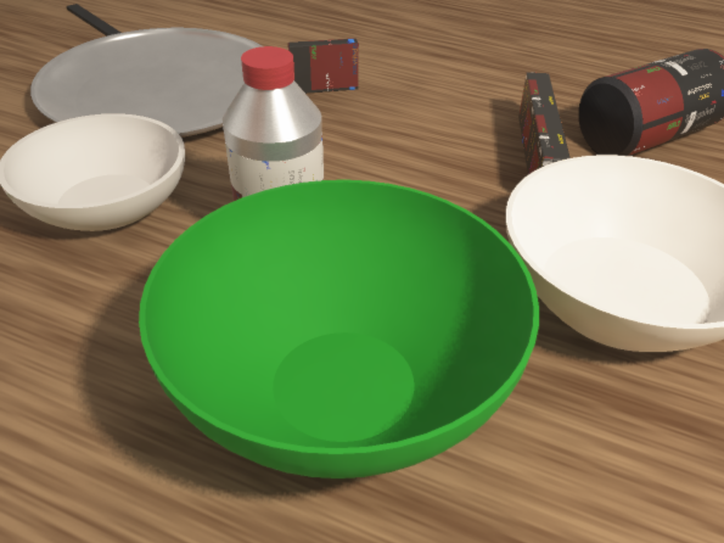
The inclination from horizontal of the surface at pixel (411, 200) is 85 deg.
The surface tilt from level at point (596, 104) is 90 deg.
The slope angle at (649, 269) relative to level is 0 deg.
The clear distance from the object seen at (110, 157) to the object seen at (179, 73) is 1 cm.
